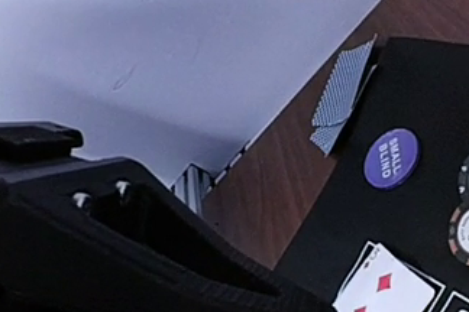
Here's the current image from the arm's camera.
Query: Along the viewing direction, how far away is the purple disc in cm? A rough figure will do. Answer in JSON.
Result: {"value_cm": 34}
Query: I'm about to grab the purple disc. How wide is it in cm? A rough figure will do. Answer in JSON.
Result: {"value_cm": 5}
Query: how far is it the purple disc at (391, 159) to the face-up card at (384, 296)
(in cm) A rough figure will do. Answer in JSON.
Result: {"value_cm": 10}
